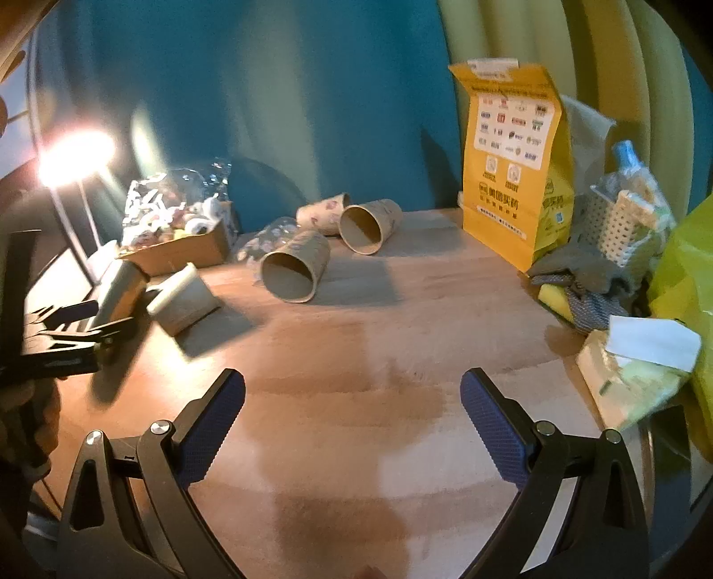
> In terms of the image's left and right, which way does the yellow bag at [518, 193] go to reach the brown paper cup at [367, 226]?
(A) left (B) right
A
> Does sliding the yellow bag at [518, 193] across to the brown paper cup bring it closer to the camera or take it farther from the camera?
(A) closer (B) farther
B
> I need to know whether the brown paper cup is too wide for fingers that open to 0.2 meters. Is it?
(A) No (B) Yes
A
